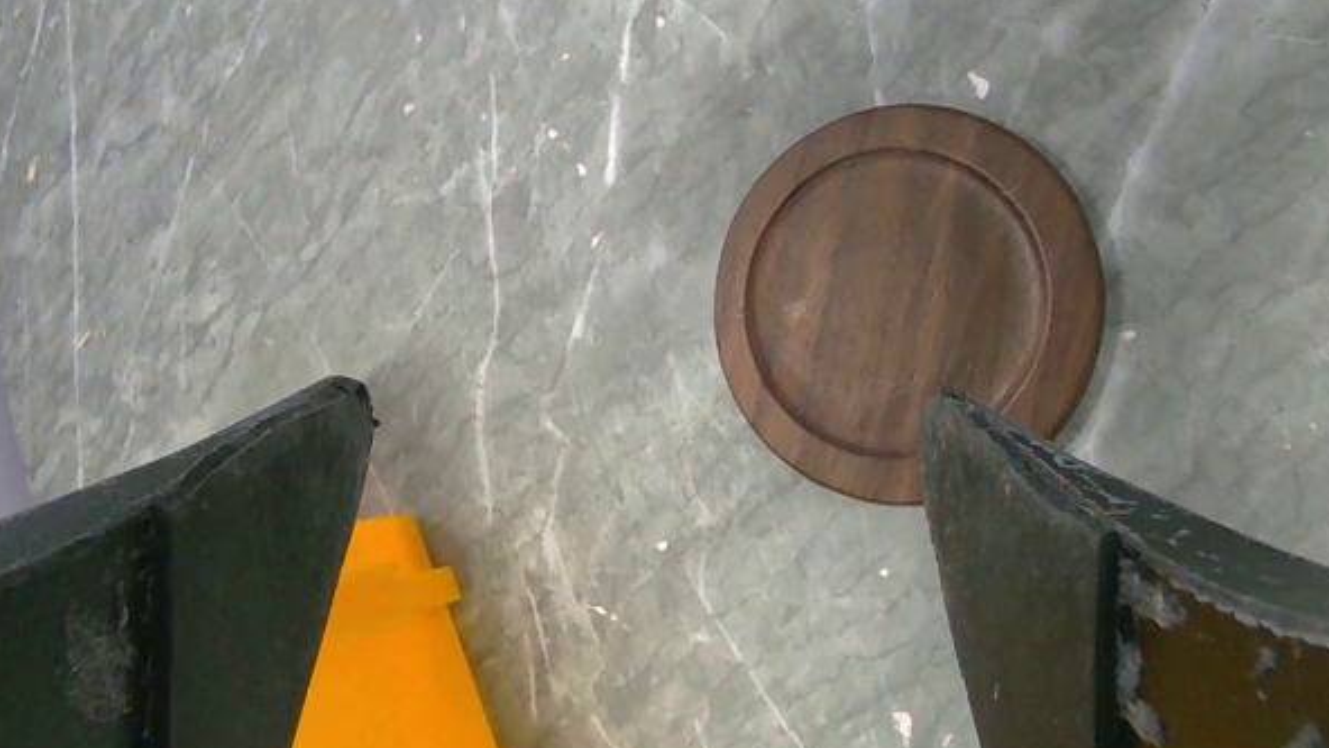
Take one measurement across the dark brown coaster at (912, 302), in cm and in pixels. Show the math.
Real size ≈ 9.0 cm
Edge pixels: (727, 385), (1083, 209)
Size in the image = √((1083 - 727)² + (385 - 209)²) = 397 px
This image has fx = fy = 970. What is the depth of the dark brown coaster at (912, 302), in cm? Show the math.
Distance from the camera = focal length × real size / size in the image = 970 × 9.0 / 397 = 22.0 cm
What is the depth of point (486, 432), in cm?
28.4
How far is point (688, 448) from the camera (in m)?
0.249
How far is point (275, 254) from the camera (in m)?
0.340
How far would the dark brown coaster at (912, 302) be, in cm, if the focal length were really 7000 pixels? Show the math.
Distance from the camera = focal length × real size / size in the image = 7000 × 9.0 / 397 = 158.7 cm
